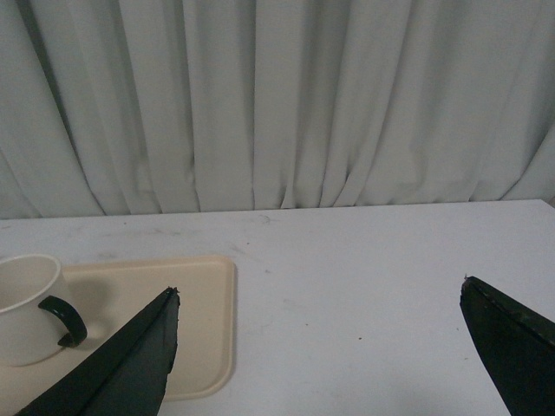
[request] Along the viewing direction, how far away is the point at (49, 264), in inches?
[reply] 15.6 in
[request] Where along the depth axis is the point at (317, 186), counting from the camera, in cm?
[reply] 61.5 cm
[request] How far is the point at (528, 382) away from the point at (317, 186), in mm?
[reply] 546 mm
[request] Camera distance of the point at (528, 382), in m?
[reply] 0.075 m
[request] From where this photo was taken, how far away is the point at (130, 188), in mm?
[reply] 586 mm
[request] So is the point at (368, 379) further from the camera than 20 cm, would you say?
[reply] Yep
